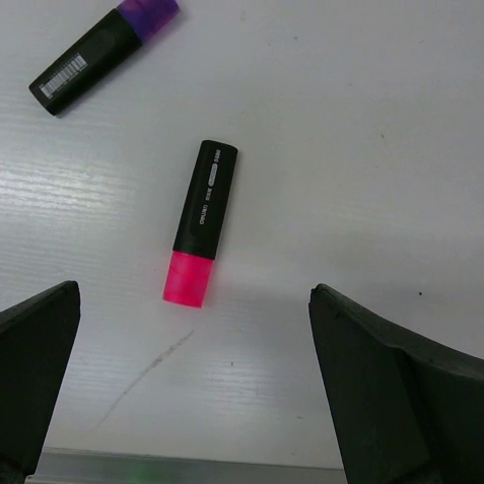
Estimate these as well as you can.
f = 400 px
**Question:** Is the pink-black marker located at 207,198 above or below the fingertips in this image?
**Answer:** The pink-black marker located at 207,198 appears above the fingertips in the image.

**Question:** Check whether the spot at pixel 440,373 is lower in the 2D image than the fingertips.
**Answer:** Yes.

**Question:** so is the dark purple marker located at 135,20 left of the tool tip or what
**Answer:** yes

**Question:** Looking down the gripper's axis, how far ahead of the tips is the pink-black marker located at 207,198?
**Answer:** Around 9.8 cm to go.

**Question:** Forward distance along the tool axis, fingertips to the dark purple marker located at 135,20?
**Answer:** 17.6 cm more.

